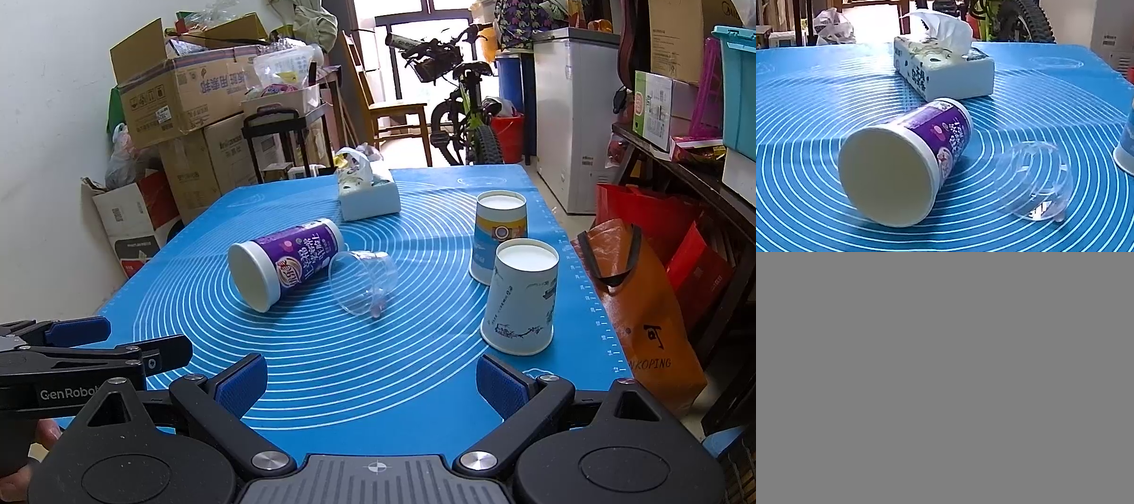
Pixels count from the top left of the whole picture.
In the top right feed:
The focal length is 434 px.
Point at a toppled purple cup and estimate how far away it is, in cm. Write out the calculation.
Pixel: (906, 163)
Edge pixels: (893, 120), (929, 212)
Size in the image = sqrt((929 - 893)^2 + (212 - 120)^2) = 99 px
Actual size: about 7.0 cm
Distance = focal length * actual size / size in the image = 434 * 7.0 / 99 = 30.7 cm
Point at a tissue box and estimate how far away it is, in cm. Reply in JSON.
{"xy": [944, 65], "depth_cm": 49.4}
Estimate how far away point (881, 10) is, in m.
2.465
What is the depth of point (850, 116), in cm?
48.5
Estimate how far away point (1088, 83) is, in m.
0.593
